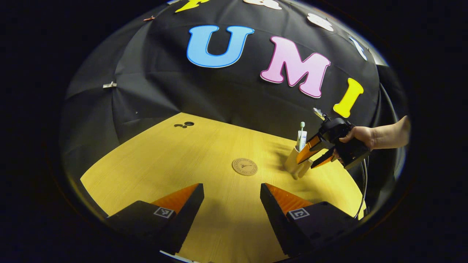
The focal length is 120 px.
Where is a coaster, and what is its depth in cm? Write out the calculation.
Position in the image: (244, 166)
Endpoints: (231, 163), (257, 170)
Apparent size = sqrt((257 - 231)^2 + (170 - 163)^2) = 27 px
Physical size: about 9.0 cm
Distance from the camera = focal length * physical size / apparent size = 120 * 9.0 / 27 = 40.0 cm
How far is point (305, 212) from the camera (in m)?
0.062
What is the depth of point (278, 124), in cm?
64.6
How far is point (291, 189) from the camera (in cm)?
29.9
